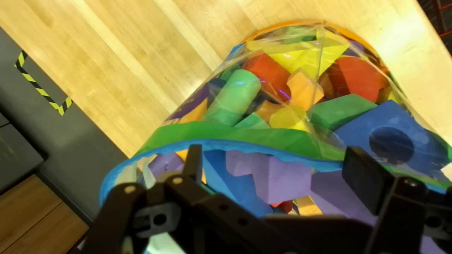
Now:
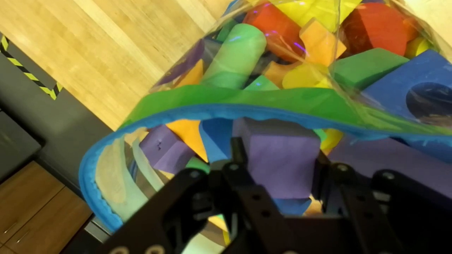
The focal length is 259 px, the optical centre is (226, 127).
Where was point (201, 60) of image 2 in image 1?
[206, 99]
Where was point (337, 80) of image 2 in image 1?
[313, 121]
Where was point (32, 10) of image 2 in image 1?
[61, 41]
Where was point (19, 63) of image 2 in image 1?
[33, 79]
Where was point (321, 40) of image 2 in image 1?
[303, 88]
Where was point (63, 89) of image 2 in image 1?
[72, 106]
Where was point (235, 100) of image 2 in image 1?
[230, 136]
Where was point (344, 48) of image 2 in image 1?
[322, 95]
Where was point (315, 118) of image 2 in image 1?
[287, 153]
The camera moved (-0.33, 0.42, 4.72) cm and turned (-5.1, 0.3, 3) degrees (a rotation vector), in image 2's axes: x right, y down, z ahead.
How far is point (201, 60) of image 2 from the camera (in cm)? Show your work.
Match in image 1: (206, 99)
Lens distortion: small
With the camera's turn undone = (206, 99) rotated by (5.1, -0.3, -3) degrees = (202, 77)
Parallax in y = 77 - 60 = 17 px
Pixels from centre = 77 - 127 = -50 px
Depth = (focal length · move down - pixels from centre · move ahead) / parallax = (259 · 0.42 - (-50) · 4.72) / 17 = (108.78 - (-236)) / 17 = 344.78 / 17 = 20.3 cm
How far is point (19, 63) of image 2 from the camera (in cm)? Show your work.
Match in image 1: (33, 79)
Lens distortion: small
With the camera's turn undone = (33, 79) rotated by (5.1, -0.3, -3) degrees = (24, 65)
Parallax in x = 24 - 19 = 5 px, too small to triangulate
Depth by eye ≈ 184.3 cm
